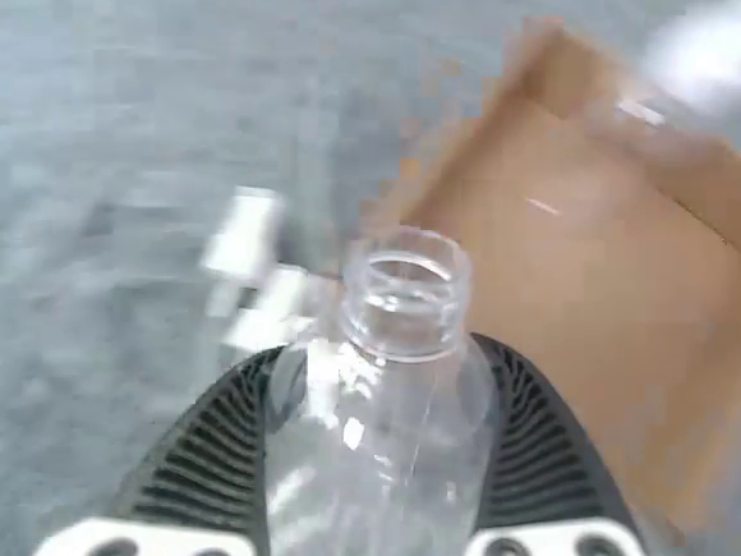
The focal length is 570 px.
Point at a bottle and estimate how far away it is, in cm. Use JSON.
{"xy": [423, 404], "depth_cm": 10.9}
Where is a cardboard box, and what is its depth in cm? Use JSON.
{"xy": [636, 266], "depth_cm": 36.3}
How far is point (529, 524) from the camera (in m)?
0.083
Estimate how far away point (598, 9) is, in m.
0.416
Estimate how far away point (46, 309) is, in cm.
28.4
